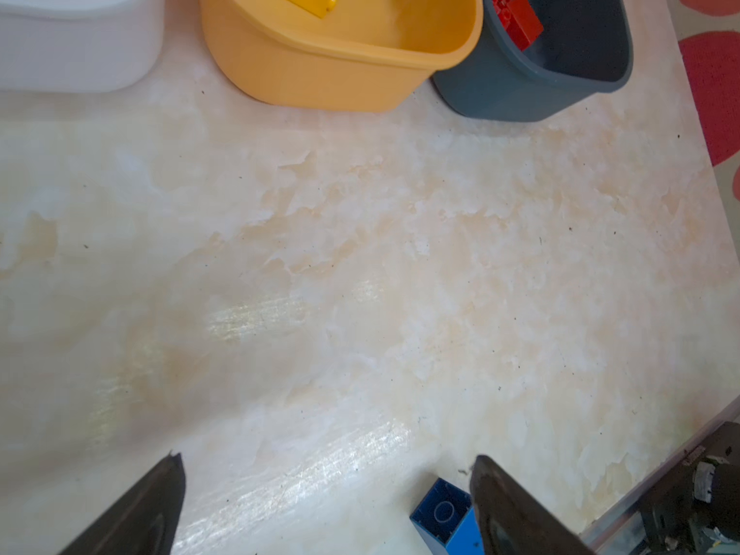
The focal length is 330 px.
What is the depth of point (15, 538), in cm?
13.5
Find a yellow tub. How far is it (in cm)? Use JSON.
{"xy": [348, 61], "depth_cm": 16.0}
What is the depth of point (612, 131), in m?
0.36
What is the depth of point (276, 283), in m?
0.19
